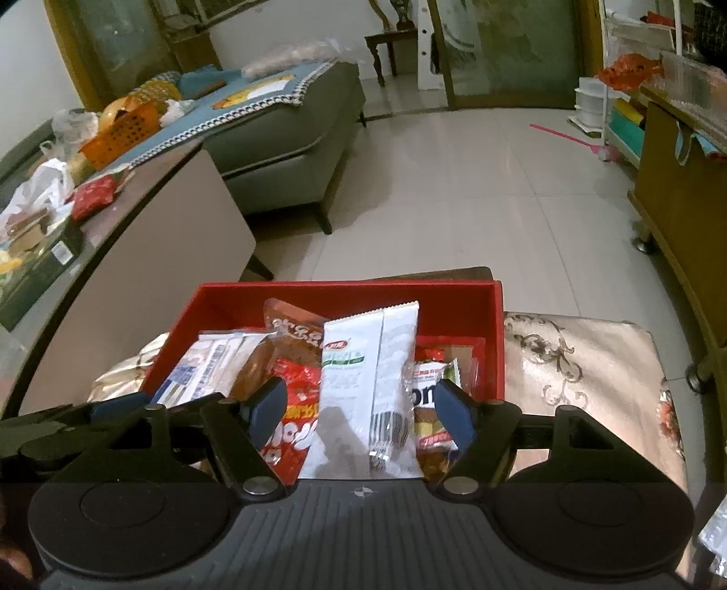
Query: Which is more close to camera, the red box at x=498, y=345 or the grey coffee table at x=150, y=213?
Result: red box
Query: distance from the red box at x=498, y=345 to the point at x=222, y=114? In cm, please. Leave out the unit.
Result: 72.7
Query: How far away does the cream embroidered cushion at x=582, y=363 sit from the point where this was shot? In cm, please. Leave out the unit.
Result: 23.7
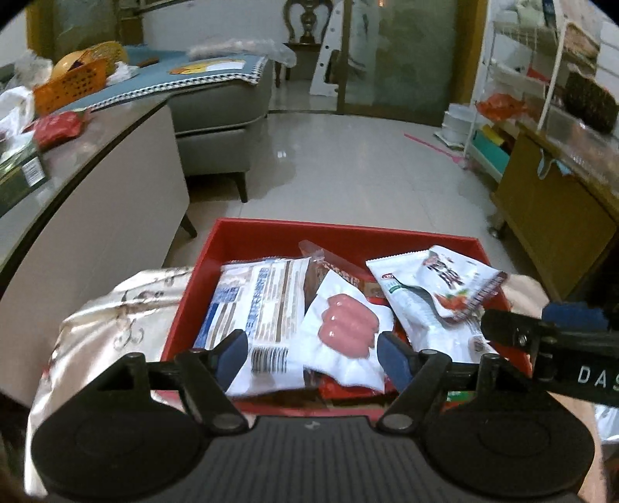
Query: Which is more close to camera, the sausage pack at x=344, y=329 or the red box at x=232, y=248?
Result: sausage pack
Query: distance from the desk at x=96, y=155 to the red box at x=232, y=248? In cm, please. Leave out the unit.
Result: 24.4
Query: How far away does the point at x=246, y=168 sit from the point where this was shot? In cm, please. Leave out the unit.
Result: 75.9
